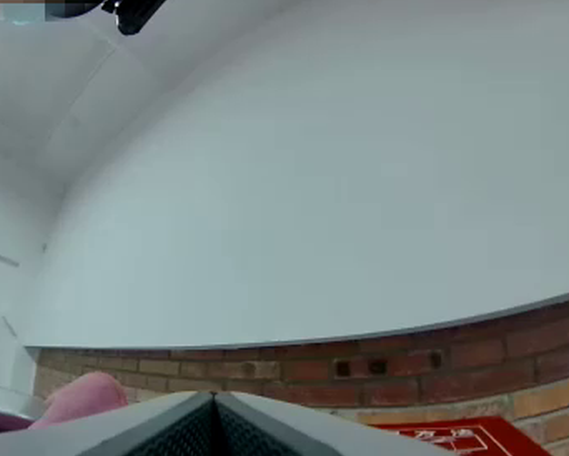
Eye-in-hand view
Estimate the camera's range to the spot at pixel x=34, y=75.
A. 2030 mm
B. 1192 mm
B. 1192 mm
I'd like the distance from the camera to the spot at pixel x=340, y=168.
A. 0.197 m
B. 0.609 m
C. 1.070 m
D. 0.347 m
B. 0.609 m
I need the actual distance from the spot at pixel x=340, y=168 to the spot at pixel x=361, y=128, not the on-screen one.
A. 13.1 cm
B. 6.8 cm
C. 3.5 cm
A. 13.1 cm
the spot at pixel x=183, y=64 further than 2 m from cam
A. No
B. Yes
A. No
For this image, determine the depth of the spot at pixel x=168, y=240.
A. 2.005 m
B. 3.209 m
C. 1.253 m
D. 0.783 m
D. 0.783 m
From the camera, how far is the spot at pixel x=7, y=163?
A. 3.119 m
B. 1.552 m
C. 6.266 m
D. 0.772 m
B. 1.552 m
